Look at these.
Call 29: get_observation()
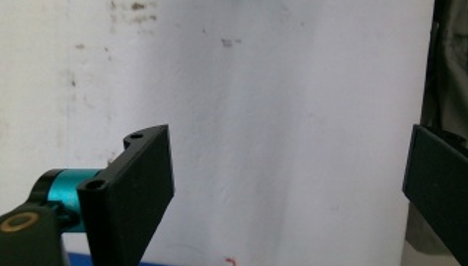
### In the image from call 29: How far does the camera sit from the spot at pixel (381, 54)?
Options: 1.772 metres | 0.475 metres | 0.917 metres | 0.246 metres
0.246 metres

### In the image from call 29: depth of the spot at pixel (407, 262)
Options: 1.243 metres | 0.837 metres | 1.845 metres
0.837 metres

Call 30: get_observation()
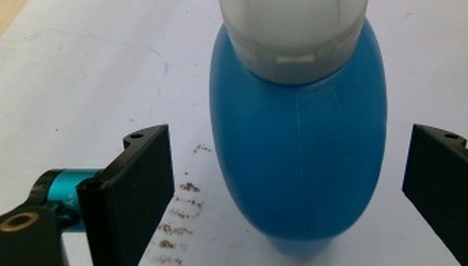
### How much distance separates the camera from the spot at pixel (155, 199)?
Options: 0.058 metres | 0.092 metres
0.092 metres

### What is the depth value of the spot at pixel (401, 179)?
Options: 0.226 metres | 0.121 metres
0.226 metres

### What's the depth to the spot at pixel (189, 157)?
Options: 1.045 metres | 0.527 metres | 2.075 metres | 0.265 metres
0.265 metres

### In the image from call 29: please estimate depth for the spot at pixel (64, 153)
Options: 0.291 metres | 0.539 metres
0.291 metres

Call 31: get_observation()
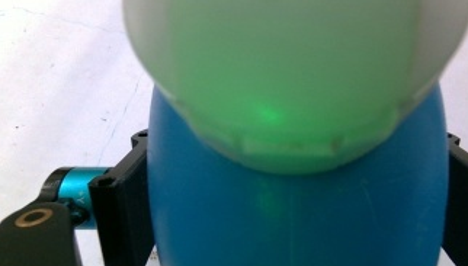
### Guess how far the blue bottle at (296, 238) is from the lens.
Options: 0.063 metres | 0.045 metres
0.063 metres

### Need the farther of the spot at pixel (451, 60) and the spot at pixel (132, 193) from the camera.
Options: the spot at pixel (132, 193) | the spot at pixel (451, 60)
the spot at pixel (451, 60)

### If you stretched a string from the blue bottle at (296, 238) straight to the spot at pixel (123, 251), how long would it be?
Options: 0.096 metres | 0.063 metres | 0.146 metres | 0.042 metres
0.042 metres

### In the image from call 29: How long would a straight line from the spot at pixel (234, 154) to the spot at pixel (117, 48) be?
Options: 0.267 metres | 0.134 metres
0.134 metres

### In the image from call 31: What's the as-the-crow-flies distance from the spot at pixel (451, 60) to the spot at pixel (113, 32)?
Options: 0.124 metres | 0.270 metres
0.270 metres

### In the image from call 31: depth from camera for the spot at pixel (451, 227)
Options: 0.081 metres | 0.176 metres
0.081 metres

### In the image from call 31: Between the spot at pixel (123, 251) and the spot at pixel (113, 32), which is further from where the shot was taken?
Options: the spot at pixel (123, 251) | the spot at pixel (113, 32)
the spot at pixel (113, 32)

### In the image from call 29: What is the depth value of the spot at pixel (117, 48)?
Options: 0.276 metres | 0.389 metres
0.276 metres

